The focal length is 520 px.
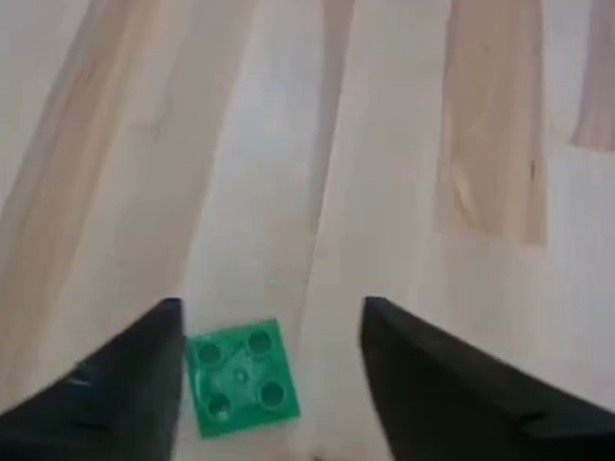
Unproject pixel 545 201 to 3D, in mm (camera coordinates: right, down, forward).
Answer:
(95, -12, 223)

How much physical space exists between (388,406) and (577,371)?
0.130m

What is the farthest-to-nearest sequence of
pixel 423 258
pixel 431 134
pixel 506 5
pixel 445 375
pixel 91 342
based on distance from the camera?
1. pixel 506 5
2. pixel 431 134
3. pixel 423 258
4. pixel 91 342
5. pixel 445 375

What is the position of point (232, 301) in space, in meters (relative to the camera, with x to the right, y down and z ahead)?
(-0.028, 0.026, 0.191)

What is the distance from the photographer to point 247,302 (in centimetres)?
19.1

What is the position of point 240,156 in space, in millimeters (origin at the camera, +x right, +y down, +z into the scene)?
(-29, -31, 217)

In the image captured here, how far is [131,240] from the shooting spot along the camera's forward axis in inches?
7.70

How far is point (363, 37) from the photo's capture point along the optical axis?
9.85 inches

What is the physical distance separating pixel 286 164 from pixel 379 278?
0.060m

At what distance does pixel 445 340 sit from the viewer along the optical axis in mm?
89

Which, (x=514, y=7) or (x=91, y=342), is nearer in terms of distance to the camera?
(x=91, y=342)

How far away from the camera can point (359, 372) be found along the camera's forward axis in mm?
186

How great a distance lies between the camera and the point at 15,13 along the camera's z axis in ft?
0.775

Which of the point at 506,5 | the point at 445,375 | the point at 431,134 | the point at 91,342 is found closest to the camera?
the point at 445,375

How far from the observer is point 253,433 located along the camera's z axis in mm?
173

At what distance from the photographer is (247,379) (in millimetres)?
171

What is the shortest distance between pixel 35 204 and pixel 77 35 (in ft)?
0.296

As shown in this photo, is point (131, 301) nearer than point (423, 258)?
Yes

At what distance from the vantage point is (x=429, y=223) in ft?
0.700

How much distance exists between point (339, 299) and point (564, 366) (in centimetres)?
8.2

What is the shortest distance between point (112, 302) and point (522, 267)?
0.157 m

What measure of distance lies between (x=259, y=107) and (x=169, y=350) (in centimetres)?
16.3

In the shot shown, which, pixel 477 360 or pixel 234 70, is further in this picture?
pixel 234 70
